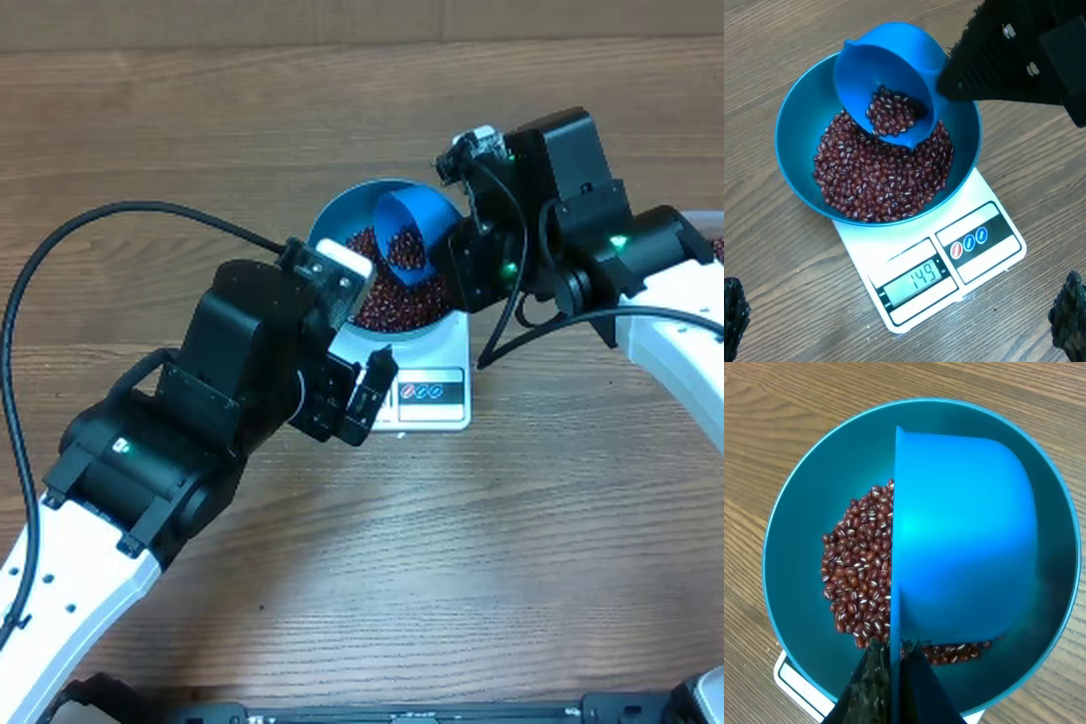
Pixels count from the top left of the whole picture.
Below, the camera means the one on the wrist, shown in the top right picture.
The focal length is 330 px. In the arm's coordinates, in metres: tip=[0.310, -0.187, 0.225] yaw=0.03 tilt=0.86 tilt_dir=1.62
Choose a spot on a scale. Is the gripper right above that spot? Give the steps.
Scale: at (986, 241)
Where the gripper would land: (906, 311)
Gap right in the image ≈ 0.076 m
Gap up in the image ≈ 0.064 m
Image right, in the arm's axes = (cos(yaw), sin(yaw)) = (cos(0.03), sin(0.03)) = (1.000, 0.030)
Image up, in the arm's axes = (-sin(yaw), cos(yaw)) = (-0.030, 1.000)
Move = gap right * image right + gap up * image up = 0.076 * (1.000, 0.030) + 0.064 * (-0.030, 1.000) = (0.074, 0.066) m
Goal = tip + move = (0.310, -0.187) + (0.074, 0.066) = (0.384, -0.121) m
Distance to move = sqrt(0.074^2 + 0.066^2) = 0.099 m
Lined up (within 0.02 m)? 0.099 >= 0.02, so no
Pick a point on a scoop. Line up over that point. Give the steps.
Scoop: at (884, 90)
Where the gripper would land: (906, 311)
Gap right in the image ≈ -0.020 m
Gap up in the image ≈ 0.166 m
Image right, in the arm's axes = (cos(yaw), sin(yaw)) = (cos(0.03), sin(0.03)) = (1.000, 0.030)
Image up, in the arm's axes = (-sin(yaw), cos(yaw)) = (-0.030, 1.000)
Move = gap right * image right + gap up * image up = -0.020 * (1.000, 0.030) + 0.166 * (-0.030, 1.000) = (-0.025, 0.165) m
Goal = tip + move = (0.310, -0.187) + (-0.025, 0.165) = (0.285, -0.022) m
Distance to move = sqrt((-0.025)^2 + 0.165^2) = 0.167 m
Lined up already (within 0.02 m)? 0.167 >= 0.02, so no
